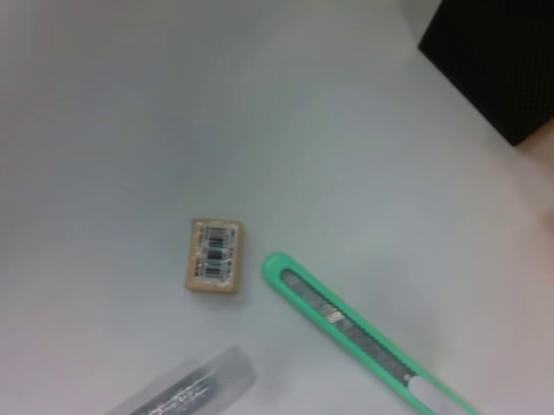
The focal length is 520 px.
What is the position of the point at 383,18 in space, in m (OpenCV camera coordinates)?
(0.051, -0.098, 0.272)

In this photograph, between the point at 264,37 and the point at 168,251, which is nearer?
the point at 168,251

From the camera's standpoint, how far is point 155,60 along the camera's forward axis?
10.35 inches

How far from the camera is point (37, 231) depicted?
24.1 centimetres

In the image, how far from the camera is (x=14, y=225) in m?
0.24

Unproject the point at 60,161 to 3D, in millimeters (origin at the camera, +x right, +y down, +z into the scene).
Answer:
(-105, -22, 249)

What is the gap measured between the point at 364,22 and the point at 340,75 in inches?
1.27

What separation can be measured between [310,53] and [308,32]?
1.2cm

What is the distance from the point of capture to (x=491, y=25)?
0.22 metres

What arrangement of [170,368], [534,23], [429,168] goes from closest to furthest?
1. [534,23]
2. [170,368]
3. [429,168]

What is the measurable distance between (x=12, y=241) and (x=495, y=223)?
0.22 m

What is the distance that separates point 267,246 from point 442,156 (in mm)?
96

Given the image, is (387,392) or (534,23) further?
(387,392)

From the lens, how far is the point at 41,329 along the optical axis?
23.0 cm

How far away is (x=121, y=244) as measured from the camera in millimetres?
240

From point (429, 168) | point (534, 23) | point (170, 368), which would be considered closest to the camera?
point (534, 23)

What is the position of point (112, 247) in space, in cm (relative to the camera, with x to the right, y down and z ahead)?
(-7.8, 1.8, 24.0)

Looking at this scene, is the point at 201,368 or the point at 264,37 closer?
the point at 201,368

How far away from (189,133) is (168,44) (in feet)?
0.16

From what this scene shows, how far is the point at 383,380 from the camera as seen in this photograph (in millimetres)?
226

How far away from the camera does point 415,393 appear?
0.22 metres

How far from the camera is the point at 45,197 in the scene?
24.5 centimetres

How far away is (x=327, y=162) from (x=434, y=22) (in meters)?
0.08
